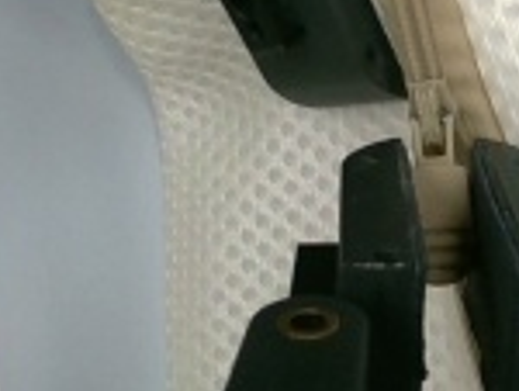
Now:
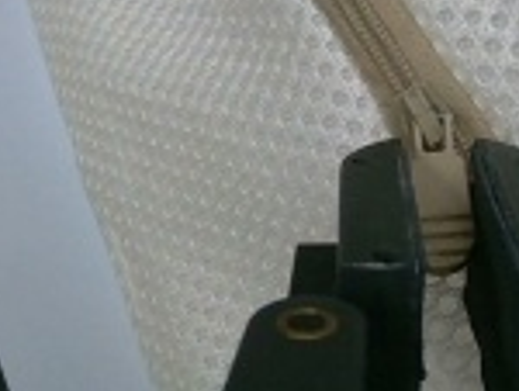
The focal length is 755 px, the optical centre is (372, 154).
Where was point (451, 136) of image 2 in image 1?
moved
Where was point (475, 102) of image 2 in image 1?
moved
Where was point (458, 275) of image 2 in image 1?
moved
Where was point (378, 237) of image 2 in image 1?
on the gripper
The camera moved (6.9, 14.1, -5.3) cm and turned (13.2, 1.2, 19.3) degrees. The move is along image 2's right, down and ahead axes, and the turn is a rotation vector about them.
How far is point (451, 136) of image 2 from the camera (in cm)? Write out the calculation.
Same point in image 1: it moved, so can't triangulate
Depth by eye ≈ 9.7 cm
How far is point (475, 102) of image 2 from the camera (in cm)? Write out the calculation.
Same point in image 1: it moved, so can't triangulate
Depth by eye ≈ 10.0 cm
